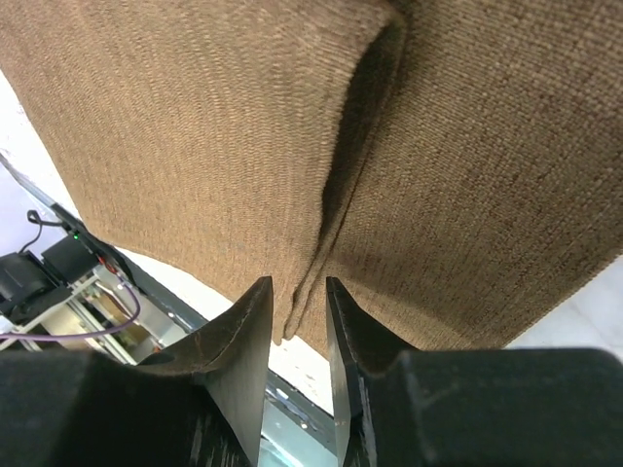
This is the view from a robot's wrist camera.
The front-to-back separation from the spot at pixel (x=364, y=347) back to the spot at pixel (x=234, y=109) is 47 mm.
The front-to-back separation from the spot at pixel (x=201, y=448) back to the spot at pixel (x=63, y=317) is 2440 mm.
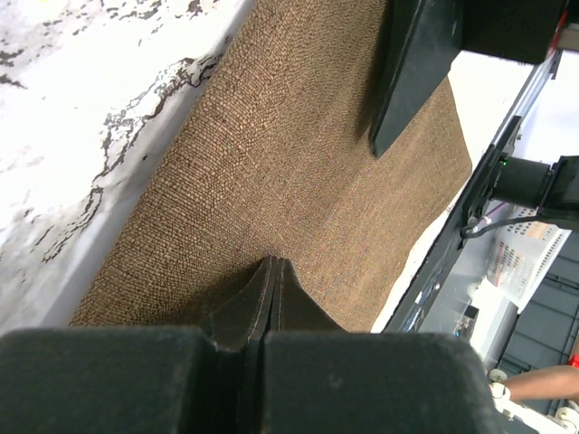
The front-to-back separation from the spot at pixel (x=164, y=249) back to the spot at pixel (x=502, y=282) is 750 mm.
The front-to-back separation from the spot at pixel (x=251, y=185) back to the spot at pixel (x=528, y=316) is 1992 mm.
